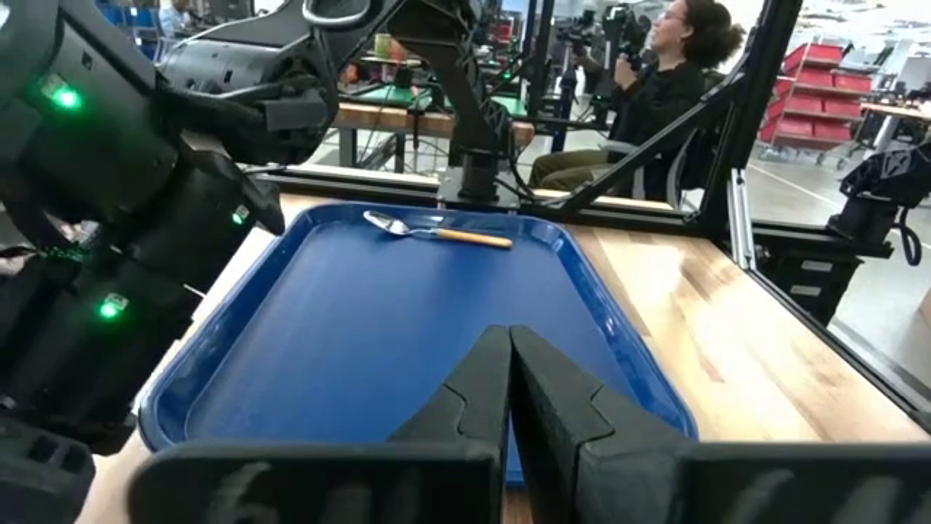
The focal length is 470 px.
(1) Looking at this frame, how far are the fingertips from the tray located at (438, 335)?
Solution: ~0.305 m
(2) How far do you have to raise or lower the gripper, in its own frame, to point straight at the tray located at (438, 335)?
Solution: down 0.141 m
